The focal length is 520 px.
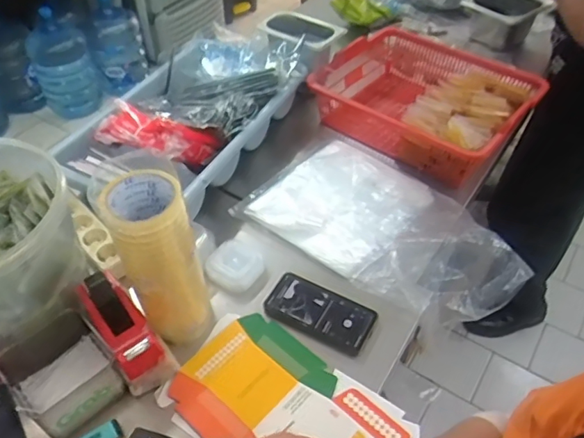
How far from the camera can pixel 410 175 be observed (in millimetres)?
996

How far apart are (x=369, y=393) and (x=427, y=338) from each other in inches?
41.66

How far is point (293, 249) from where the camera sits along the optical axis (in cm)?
86.1

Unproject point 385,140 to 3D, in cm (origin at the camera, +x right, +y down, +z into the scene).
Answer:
(19.8, -16.7, 110.3)

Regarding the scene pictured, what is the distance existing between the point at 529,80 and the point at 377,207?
44.2cm

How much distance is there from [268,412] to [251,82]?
62.1 cm

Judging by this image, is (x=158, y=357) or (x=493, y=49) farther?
(x=493, y=49)

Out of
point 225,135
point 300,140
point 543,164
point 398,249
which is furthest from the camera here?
point 543,164

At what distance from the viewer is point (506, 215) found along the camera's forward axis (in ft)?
4.824

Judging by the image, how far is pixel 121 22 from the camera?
2407 millimetres

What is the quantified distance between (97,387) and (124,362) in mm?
46

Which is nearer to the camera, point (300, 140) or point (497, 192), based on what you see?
point (300, 140)

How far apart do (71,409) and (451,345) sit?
1.322m

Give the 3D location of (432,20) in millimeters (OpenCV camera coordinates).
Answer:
(385, -545, 1433)

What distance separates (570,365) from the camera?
1756mm

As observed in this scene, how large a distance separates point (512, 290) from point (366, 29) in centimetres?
89.0

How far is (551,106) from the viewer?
119.5cm

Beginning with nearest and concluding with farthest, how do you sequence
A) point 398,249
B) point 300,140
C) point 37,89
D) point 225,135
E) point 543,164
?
1. point 398,249
2. point 225,135
3. point 300,140
4. point 543,164
5. point 37,89

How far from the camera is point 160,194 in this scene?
0.650 meters

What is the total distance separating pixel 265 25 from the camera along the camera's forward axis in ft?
3.686

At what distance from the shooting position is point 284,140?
3.697 feet

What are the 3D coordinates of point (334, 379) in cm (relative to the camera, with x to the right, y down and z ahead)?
(5.8, 21.9, 71.1)

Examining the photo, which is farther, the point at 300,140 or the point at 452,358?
the point at 452,358
